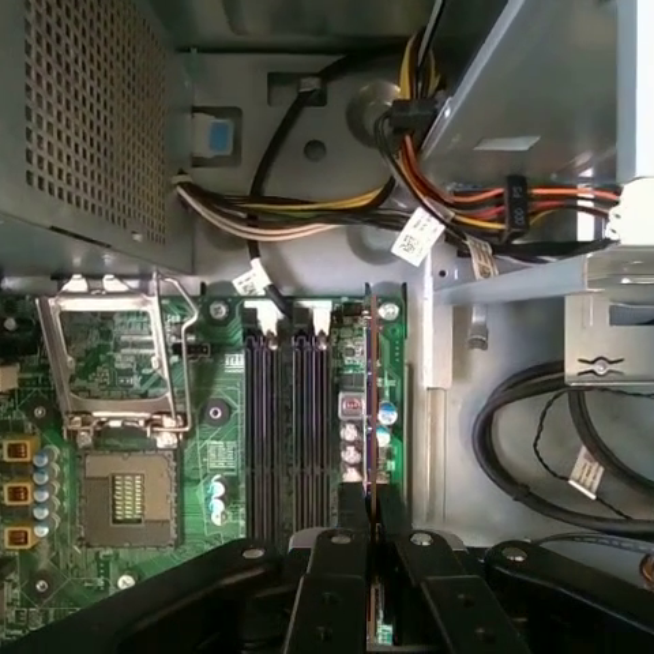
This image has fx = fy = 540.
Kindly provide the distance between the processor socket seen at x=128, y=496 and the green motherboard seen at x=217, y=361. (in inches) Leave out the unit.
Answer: 3
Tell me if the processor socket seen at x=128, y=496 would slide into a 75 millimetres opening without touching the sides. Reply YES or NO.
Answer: YES
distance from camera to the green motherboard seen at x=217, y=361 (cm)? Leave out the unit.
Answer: 23
